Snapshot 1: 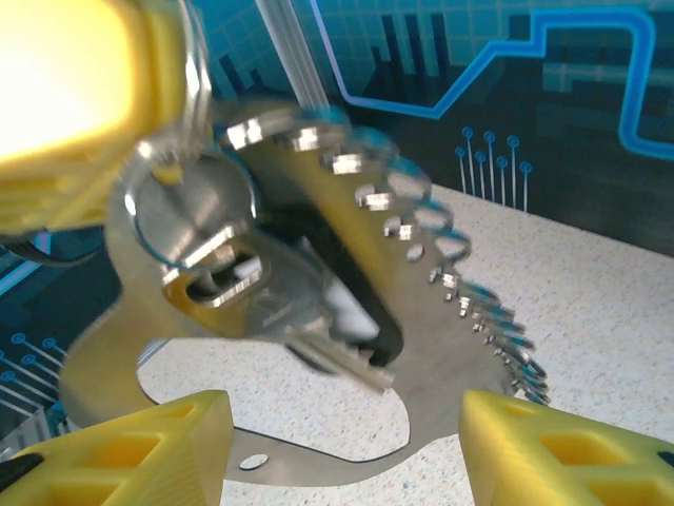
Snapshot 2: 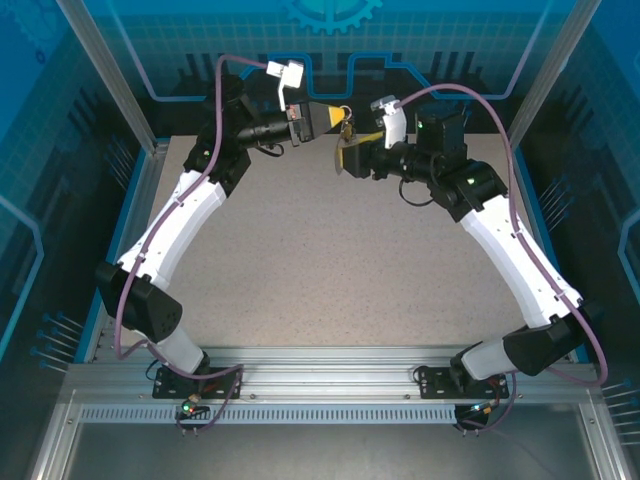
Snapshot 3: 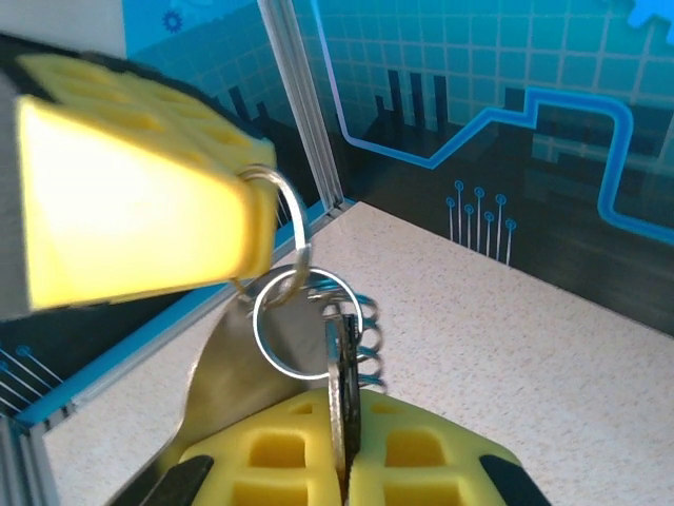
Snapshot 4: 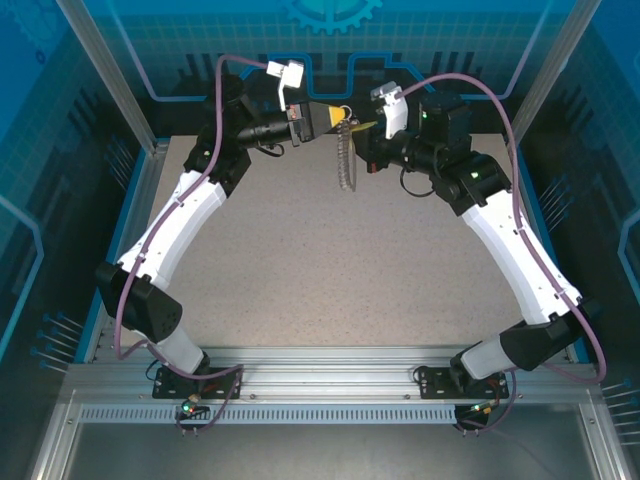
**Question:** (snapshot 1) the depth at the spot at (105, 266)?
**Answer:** Its depth is about 69.2 cm.

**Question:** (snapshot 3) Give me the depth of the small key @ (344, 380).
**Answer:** 6.4 cm, roughly.

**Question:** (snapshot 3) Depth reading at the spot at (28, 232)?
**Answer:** 6.5 cm, roughly.

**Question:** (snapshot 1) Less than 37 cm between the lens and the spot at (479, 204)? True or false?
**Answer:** false

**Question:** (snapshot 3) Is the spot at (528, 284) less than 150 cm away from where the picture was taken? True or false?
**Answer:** true

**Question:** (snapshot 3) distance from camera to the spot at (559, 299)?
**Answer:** I'd say 60.3 cm.

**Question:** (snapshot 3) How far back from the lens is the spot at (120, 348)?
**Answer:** The depth is 75.6 cm.

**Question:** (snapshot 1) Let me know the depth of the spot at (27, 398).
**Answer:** 68.3 cm from the camera.

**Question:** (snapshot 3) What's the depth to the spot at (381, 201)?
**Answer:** The depth is 84.4 cm.

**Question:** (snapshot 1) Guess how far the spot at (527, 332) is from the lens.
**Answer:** Somewhere near 50.9 cm.

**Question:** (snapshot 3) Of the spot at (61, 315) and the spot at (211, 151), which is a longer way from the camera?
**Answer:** The farther one is the spot at (61, 315).

